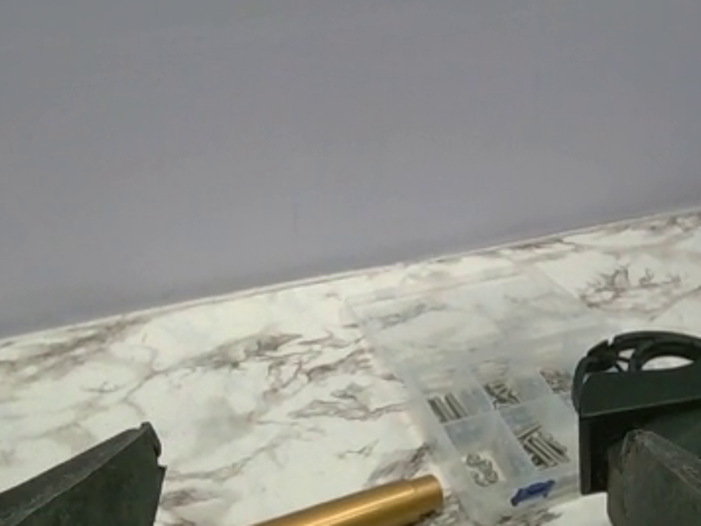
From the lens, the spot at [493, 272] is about 78 centimeters away.
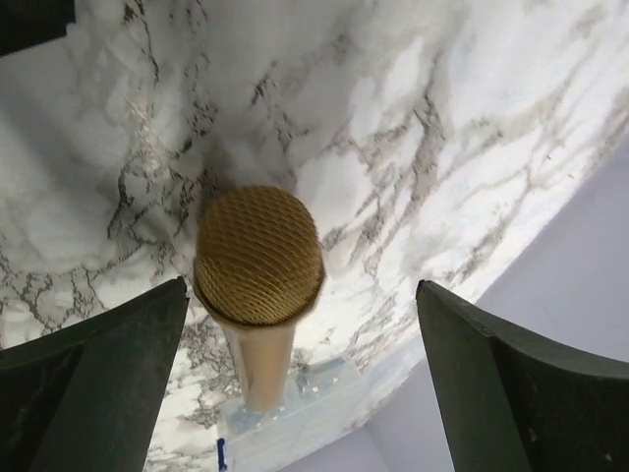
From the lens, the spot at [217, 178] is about 14 centimeters away.
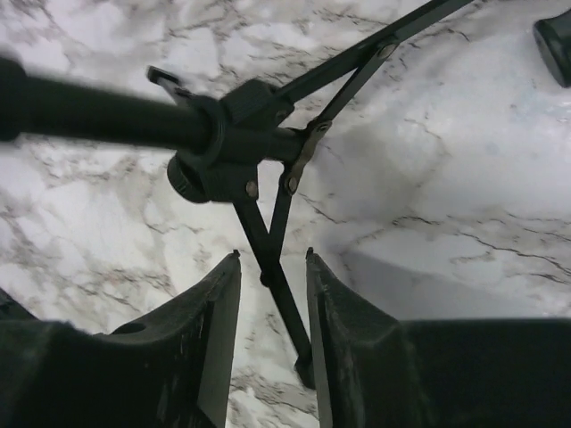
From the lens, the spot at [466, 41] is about 13 centimeters away.
